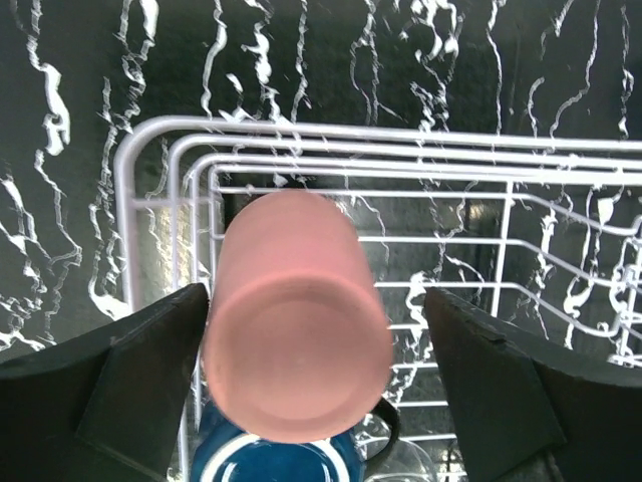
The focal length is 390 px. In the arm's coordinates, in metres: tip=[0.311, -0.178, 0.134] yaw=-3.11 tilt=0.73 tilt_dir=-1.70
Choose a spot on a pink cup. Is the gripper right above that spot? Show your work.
Pink cup: pixel (297, 348)
Going straight down, the gripper lands at: (317, 295)
Gap right in the image ~ -0.010 m
Gap up in the image ~ -0.008 m
Image right, in the arm's axes = (cos(yaw), sin(yaw)) = (cos(-3.11), sin(-3.11)) = (-1.000, -0.032)
Image up, in the arm's axes = (-sin(yaw), cos(yaw)) = (0.032, -1.000)
Move = gap right * image right + gap up * image up = -0.010 * (-1.000, -0.032) + (-0.008) * (0.032, -1.000) = (0.010, 0.008) m
Target = tip + move = (0.311, -0.178) + (0.010, 0.008) = (0.321, -0.170) m
Length of the move = sqrt(0.010**2 + 0.008**2) = 0.013 m
Lined up (within 0.02 m)? 0.013 < 0.02, so yes
